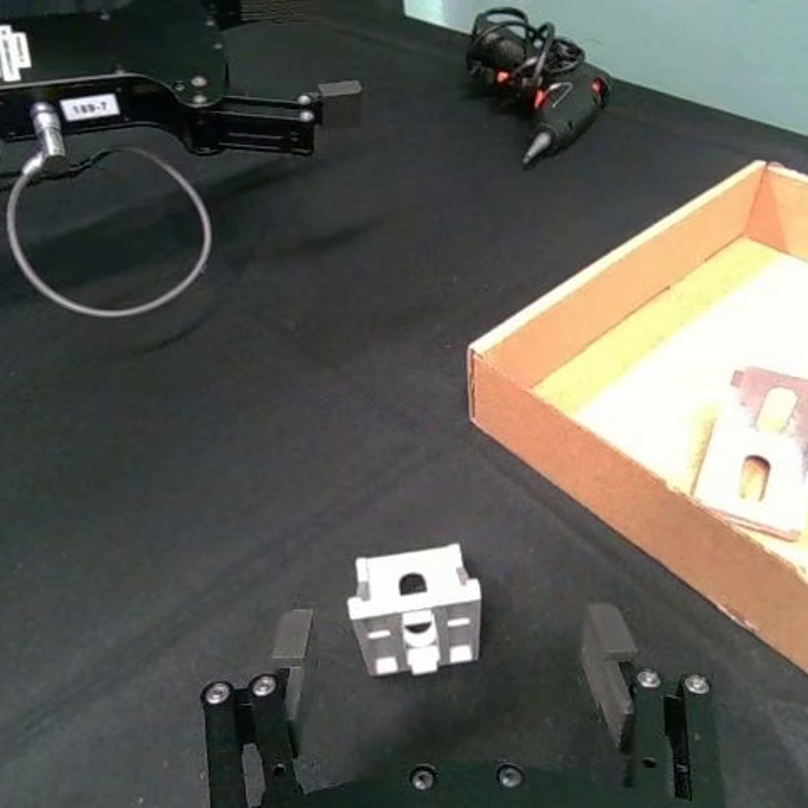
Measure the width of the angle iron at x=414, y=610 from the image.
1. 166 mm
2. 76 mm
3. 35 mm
3
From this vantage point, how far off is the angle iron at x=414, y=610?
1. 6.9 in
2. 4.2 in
1
